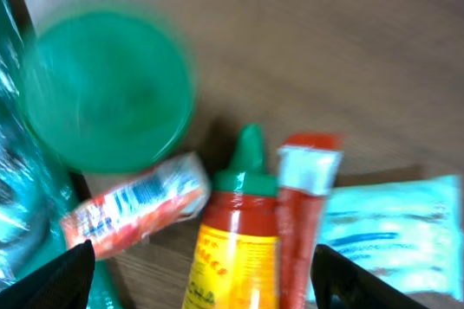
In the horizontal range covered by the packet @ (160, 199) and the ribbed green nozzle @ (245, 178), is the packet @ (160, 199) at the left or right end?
left
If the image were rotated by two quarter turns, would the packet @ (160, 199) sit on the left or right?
right
